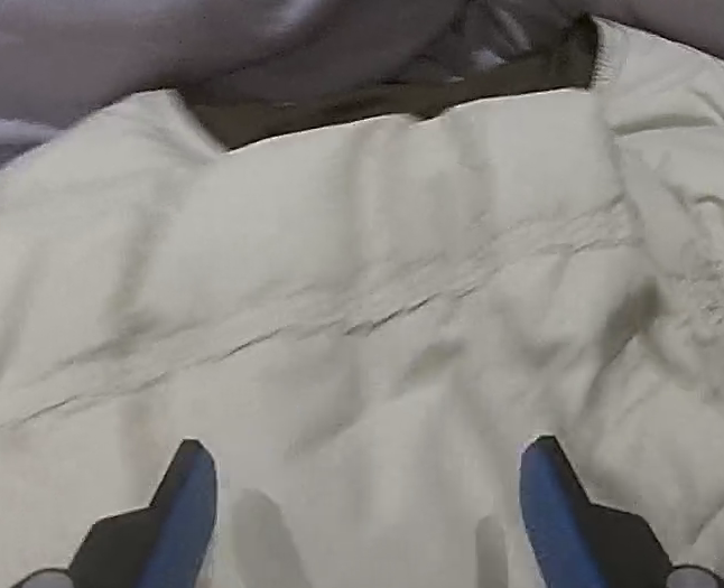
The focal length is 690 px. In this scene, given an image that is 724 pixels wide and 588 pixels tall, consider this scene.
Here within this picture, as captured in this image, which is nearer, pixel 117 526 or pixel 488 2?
pixel 117 526

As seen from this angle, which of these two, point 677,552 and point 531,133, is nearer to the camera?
point 677,552

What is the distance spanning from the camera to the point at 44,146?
275mm

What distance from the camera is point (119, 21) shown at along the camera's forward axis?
26.3 centimetres

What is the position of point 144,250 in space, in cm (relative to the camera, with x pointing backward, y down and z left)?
(-17.6, -1.1, 5.8)

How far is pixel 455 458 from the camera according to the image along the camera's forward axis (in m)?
0.139

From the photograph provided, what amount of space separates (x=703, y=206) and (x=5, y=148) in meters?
0.298

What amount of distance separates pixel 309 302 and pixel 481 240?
4.3 cm

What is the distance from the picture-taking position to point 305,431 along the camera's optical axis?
0.477 feet

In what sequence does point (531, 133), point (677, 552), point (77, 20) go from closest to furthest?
point (677, 552) < point (531, 133) < point (77, 20)

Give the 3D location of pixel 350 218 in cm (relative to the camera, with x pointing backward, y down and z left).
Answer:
(-17.3, -1.9, 0.3)

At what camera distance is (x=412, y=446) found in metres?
0.142

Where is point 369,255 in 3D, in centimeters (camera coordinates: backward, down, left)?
(-16.7, -0.9, -0.2)

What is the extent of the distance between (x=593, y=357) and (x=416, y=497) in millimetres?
48

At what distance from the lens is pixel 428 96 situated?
0.932ft

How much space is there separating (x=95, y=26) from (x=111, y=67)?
2.2cm

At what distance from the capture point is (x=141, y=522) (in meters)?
0.094

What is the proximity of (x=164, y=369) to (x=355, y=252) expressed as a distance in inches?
2.12

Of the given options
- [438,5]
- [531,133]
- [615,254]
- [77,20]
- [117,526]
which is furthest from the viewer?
[438,5]

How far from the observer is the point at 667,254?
0.196 metres

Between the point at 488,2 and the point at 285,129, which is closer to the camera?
the point at 285,129

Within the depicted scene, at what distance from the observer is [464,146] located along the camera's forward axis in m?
0.176

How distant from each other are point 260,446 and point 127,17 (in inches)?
8.12
